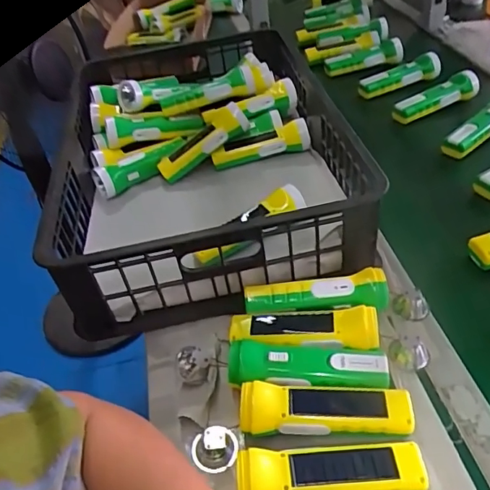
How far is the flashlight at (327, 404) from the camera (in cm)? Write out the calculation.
Edges: (239, 407), (413, 407)
Real span ≈ 16.9 cm
Span in pixels = 413 - 239 = 174 px
Focal length ≈ 500 px
Distance from the camera = focal length · real span / span in pixels = 500 · 16.9 / 174 = 48.6 cm
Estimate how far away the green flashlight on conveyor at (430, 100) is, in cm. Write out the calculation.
Edges: (394, 119), (478, 78)
Real span ≈ 18.0 cm
Span in pixels = √((478 - 394)² + (119 - 78)²) = 93 px
Distance from the camera = focal length · real span / span in pixels = 500 · 18.0 / 93 = 96.8 cm
